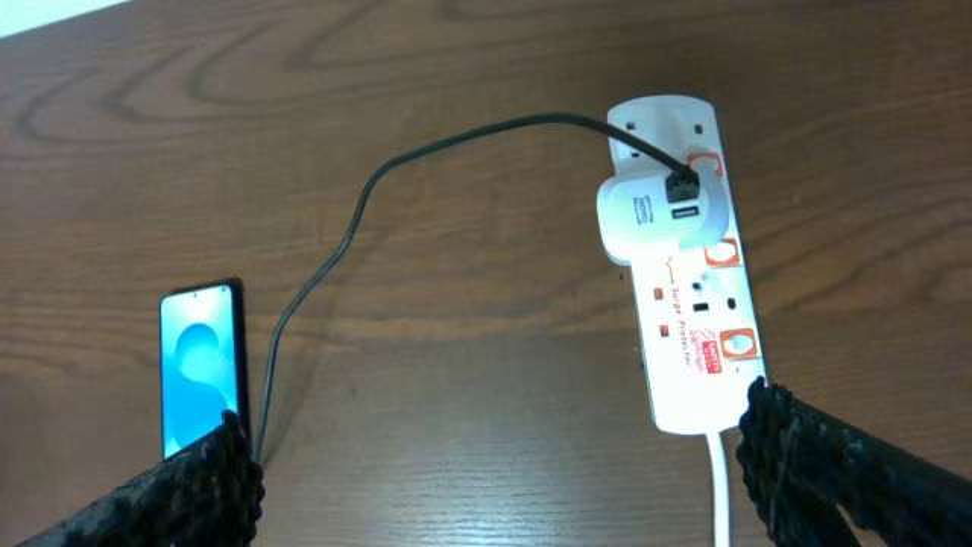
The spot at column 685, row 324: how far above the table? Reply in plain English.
The spot at column 685, row 324 is 26 millimeters above the table.
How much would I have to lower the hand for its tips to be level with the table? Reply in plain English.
To bring its tips level with the table, the hand must descend 241 millimeters.
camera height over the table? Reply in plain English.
The camera is 336 millimeters above the table.
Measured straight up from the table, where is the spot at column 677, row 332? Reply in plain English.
The spot at column 677, row 332 is 26 millimeters above the table.
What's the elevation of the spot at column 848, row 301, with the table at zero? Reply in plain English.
Relative to the table, the height of the spot at column 848, row 301 is 0 millimeters.
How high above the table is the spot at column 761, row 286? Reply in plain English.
The spot at column 761, row 286 is 0 millimeters above the table.
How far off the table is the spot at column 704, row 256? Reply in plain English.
Measured up from the table, the spot at column 704, row 256 is at 26 millimeters.
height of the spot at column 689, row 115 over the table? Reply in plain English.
Measured up from the table, the spot at column 689, row 115 is at 26 millimeters.
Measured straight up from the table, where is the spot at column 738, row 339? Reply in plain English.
Measured up from the table, the spot at column 738, row 339 is at 24 millimeters.
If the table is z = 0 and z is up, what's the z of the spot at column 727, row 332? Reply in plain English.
Relative to the table, the height of the spot at column 727, row 332 is 25 millimeters.
